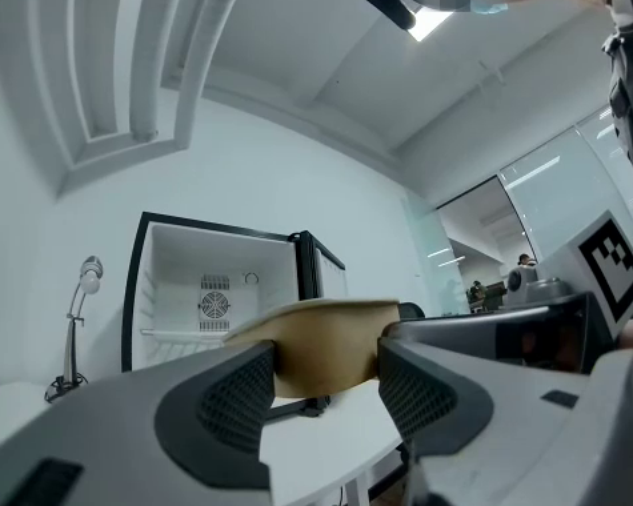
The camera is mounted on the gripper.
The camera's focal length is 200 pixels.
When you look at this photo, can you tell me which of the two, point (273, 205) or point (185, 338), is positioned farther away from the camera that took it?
Point (273, 205).
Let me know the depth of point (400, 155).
Approx. 104.3 inches.
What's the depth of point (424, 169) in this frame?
Approx. 93.5 inches.
